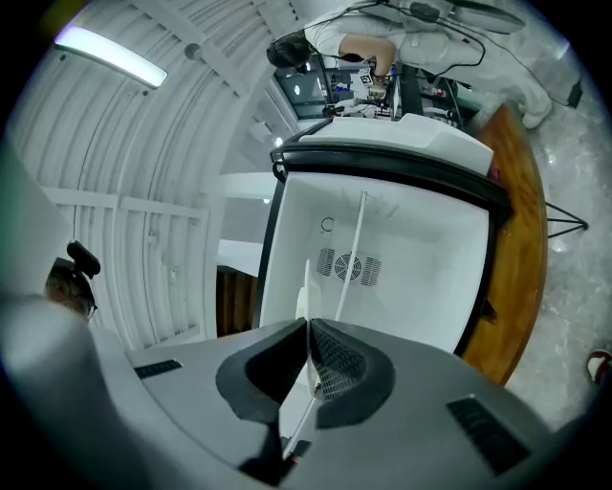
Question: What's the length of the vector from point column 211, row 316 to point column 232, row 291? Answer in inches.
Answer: My estimate is 26.0 inches.

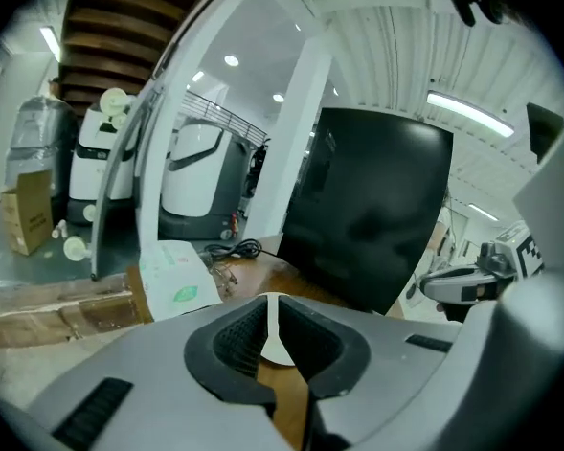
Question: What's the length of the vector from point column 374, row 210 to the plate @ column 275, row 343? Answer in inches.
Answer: My estimate is 14.9 inches.

